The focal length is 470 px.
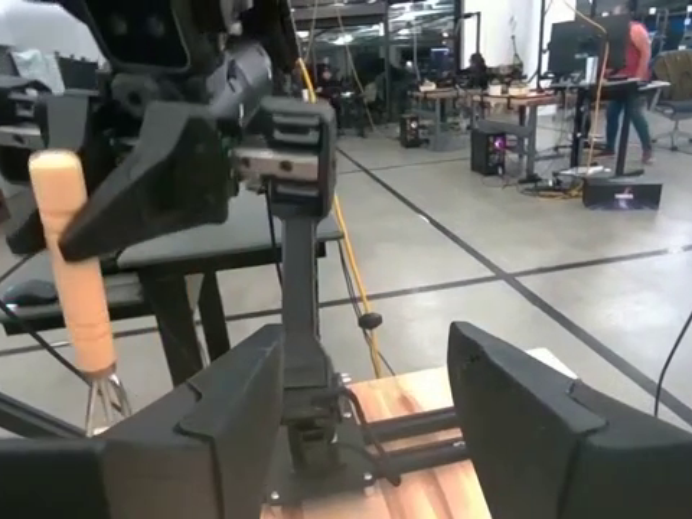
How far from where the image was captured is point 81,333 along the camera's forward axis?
18.6 cm

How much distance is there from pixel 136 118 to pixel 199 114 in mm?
51

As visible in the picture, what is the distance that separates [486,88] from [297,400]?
6003mm

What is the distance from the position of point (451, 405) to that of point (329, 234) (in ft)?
1.473

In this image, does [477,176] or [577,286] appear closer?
[577,286]

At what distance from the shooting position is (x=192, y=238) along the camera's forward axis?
0.977 m

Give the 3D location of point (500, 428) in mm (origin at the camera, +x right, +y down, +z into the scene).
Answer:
(27, 30, 83)

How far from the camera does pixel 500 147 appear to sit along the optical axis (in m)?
5.298

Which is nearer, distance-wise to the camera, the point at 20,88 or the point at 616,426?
the point at 616,426

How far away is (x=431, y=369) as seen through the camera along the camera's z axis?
2.412 feet

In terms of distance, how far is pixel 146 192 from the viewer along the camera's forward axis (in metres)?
0.191

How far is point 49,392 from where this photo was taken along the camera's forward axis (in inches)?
85.61

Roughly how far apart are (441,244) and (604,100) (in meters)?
2.180

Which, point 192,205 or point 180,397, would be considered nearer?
point 180,397

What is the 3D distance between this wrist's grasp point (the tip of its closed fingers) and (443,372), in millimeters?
655

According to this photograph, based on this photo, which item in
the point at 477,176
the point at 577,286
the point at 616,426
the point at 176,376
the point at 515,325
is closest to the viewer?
the point at 616,426

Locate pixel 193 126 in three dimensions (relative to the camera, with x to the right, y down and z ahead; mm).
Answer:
(-66, -58, 201)

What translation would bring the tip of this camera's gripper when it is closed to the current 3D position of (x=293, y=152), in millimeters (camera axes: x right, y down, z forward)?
(-30, -69, 106)

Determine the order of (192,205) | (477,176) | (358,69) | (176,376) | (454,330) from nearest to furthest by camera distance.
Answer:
(454,330)
(192,205)
(176,376)
(477,176)
(358,69)

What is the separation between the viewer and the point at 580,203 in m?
4.201

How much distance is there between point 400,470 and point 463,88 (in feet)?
20.318

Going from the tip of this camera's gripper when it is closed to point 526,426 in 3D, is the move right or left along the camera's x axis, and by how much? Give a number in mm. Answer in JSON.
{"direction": "right", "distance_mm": 23}

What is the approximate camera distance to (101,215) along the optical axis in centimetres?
17.5

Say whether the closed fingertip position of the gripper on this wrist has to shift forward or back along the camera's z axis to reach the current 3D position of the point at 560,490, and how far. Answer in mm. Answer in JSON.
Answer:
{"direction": "back", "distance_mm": 43}

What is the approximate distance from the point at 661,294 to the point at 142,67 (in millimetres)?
3079

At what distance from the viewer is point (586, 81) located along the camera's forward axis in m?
4.264

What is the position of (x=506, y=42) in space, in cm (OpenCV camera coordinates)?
(201.9, -273.6, 598.6)
